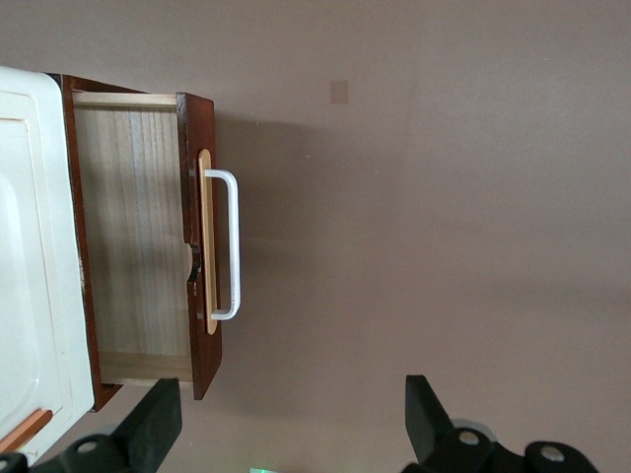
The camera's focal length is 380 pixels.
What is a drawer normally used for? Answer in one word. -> Storage
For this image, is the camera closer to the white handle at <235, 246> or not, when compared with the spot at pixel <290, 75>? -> Yep
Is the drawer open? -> Yes, the drawer is pulled open.
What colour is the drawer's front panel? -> Dark reddish brown
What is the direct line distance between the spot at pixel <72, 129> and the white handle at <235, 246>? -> 18.6 centimetres
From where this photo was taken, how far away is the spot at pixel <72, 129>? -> 34.9 centimetres
